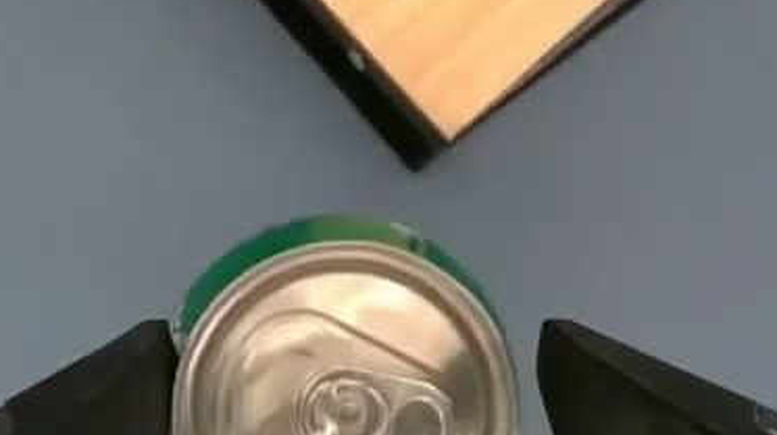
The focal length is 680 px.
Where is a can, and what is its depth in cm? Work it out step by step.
Location: (346, 384)
Edge pixels: (173, 405), (517, 405)
Size in pixels = 517 - 173 = 344 px
True size ≈ 4.9 cm
Distance from the camera = focal length × true size / size in pixels = 680 × 4.9 / 344 = 9.7 cm
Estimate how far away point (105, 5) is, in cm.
21.6
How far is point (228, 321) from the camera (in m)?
0.10
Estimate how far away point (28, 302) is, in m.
0.21
